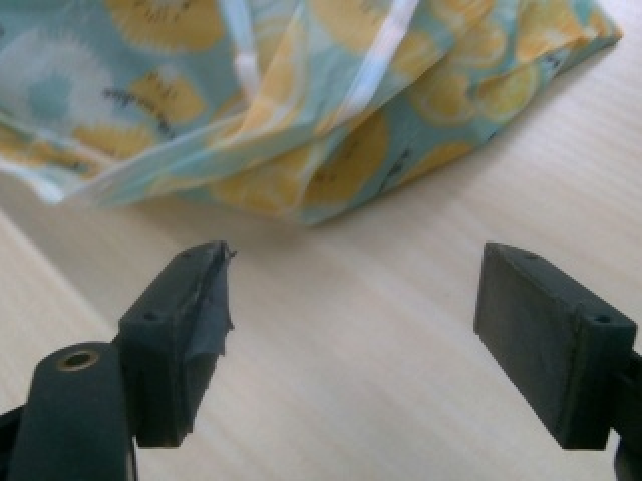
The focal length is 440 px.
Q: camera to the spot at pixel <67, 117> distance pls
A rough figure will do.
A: 18 centimetres
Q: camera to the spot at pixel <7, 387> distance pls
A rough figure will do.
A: 16 centimetres
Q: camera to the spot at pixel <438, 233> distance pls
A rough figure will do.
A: 19 centimetres
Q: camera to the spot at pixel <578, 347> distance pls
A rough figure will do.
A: 7 centimetres
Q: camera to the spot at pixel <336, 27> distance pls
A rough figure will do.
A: 15 centimetres
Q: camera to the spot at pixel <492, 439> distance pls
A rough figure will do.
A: 15 centimetres
